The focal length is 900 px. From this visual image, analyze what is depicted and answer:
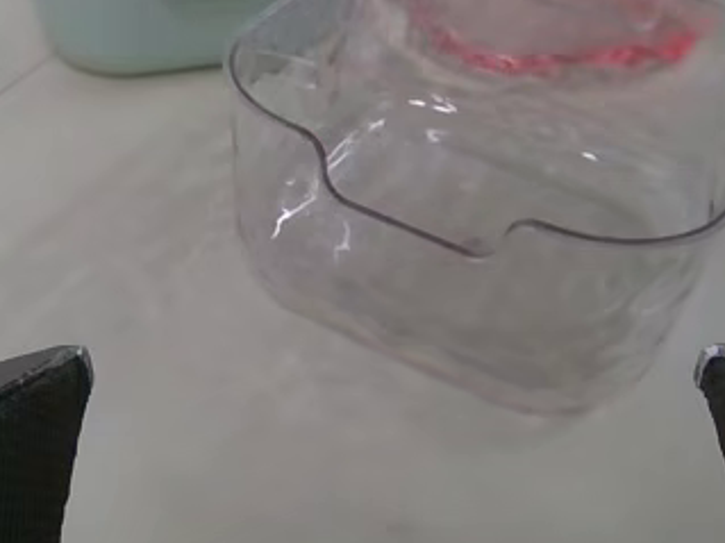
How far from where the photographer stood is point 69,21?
1.243ft

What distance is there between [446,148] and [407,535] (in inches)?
7.09

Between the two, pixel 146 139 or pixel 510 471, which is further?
pixel 146 139

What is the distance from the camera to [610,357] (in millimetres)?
293

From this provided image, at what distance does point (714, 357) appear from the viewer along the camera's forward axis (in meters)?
0.10

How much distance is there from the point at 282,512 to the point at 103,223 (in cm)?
13.8

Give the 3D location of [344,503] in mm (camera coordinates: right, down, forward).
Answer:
(-5, 64, 245)

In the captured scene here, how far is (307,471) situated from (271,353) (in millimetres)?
47

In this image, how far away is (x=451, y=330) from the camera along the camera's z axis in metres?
0.29

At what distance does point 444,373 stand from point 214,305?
0.260 feet

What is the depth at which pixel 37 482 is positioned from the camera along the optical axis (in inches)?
3.11

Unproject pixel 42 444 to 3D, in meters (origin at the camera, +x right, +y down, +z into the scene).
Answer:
(-0.030, 0.016, 0.081)

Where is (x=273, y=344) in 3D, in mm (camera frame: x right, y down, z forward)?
(-28, 24, 288)

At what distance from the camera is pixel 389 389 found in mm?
278

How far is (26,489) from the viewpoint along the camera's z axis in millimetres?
76

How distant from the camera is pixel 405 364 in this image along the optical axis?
0.939ft

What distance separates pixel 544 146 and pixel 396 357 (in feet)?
0.44

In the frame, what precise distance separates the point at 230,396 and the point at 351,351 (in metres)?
0.04

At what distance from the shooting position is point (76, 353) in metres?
0.09
